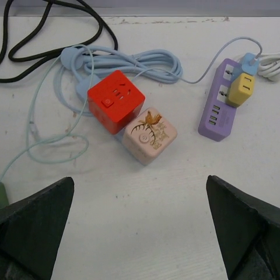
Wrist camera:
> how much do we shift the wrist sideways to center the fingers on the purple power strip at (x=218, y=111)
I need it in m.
Right: 0.125 m.
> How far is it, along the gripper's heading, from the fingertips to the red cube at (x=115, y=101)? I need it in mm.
163 mm.
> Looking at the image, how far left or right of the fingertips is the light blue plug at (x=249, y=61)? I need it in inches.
Right: 6.9 in.
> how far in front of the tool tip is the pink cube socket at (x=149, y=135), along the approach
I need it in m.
0.126 m.
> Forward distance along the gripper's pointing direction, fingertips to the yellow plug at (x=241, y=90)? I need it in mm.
221 mm.
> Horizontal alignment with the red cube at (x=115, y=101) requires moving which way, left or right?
Left.
